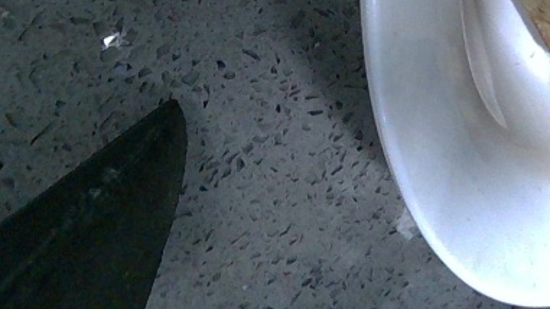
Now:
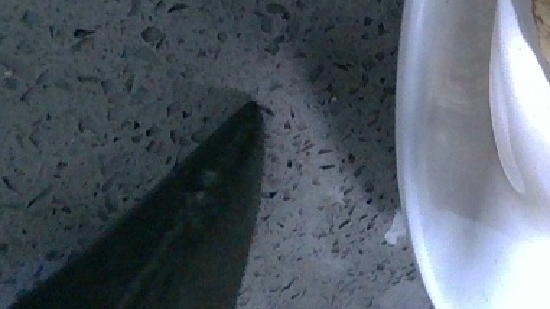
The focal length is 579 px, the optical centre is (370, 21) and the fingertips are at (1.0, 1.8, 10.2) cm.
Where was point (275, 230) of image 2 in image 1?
[268, 174]
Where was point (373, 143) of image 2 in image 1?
[359, 90]
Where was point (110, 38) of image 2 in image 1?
out of view
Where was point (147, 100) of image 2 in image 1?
[138, 42]
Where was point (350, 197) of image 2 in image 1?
[340, 143]
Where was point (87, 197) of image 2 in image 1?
[86, 135]
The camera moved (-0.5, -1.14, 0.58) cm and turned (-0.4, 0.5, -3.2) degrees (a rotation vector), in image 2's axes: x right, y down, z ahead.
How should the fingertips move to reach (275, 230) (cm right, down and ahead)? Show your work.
In image 1: (268, 174)
Lens distortion: small
With the camera's turn undone = (268, 174) rotated by (0.4, -0.5, 3.2) degrees = (255, 164)
Disparity in y = 164 - 230 = -66 px
Pixels from centre = 164 - 21 = 143 px
Depth = (focal length * move down - pixels from centre * move ahead) / disparity = (579 * (-1.14) - 143 * 0.58) / (-66) = (-660.06 - 82.94) / (-66) = -743 / (-66) = 11.3 cm
Right of the camera = (x - centre x) * depth / focal length = (275 - 370) * 11.3 / 579 = -1.9 cm
Down from the camera = (y - centre y) * depth / focal length = (230 - 21) * 11.3 / 579 = 4.1 cm
Offset = (right, down, depth) - fingertips = (-1.9, 4.1, 11.3) - (1.0, 1.8, 10.2) = (-2.9, 2.3, 1.1) cm
Between the fingers? no
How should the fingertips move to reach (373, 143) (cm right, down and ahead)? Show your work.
In image 1: (359, 90)
Lens distortion: small
With the camera's turn undone = (359, 90) rotated by (0.4, -0.5, 3.2) degrees = (350, 85)
Disparity in y = 85 - 143 = -58 px
Pixels from centre = 85 - 21 = 64 px
Depth = (focal length * move down - pixels from centre * move ahead) / disparity = (579 * (-1.14) - 64 * 0.58) / (-58) = (-660.06 - 37.12) / (-58) = -697.18 / (-58) = 12.0 cm
Right of the camera = (x - centre x) * depth / focal length = (373 - 370) * 12.0 / 579 = 0.1 cm
Down from the camera = (y - centre y) * depth / focal length = (143 - 21) * 12.0 / 579 = 2.5 cm
Offset = (right, down, depth) - fingertips = (0.1, 2.5, 12.0) - (1.0, 1.8, 10.2) = (-0.9, 0.7, 1.8) cm
Between the fingers? maybe
